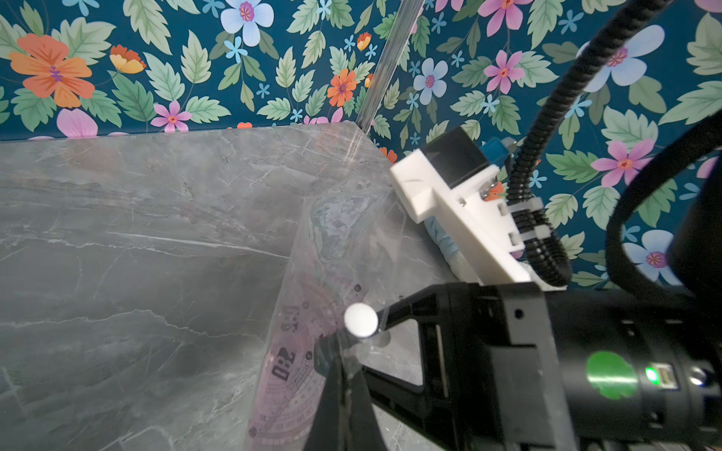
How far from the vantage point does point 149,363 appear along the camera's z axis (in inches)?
9.70

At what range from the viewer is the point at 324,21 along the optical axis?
1.603 feet

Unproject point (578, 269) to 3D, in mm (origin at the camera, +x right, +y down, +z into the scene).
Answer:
(437, 76, 478)

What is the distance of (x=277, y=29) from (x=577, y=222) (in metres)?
0.634

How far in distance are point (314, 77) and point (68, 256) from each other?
501 millimetres

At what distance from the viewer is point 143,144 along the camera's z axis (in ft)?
1.315

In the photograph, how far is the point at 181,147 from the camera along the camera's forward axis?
423 mm

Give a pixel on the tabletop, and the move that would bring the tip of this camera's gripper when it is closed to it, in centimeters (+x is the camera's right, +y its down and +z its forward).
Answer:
(136, 233), offset (-26.6, -4.3, 22.0)

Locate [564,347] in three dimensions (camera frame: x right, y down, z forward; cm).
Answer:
(7.8, 4.1, 9.1)

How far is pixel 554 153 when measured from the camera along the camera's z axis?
45.7cm

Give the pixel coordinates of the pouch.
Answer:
(332, 253)

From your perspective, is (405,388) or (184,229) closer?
(405,388)

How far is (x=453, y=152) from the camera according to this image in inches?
5.20

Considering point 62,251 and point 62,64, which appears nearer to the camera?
point 62,251

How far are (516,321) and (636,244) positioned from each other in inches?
20.99

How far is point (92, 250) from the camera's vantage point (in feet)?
0.941

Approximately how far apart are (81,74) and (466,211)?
51.6cm

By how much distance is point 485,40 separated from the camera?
0.480 metres

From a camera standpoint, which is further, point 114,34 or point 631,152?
point 631,152
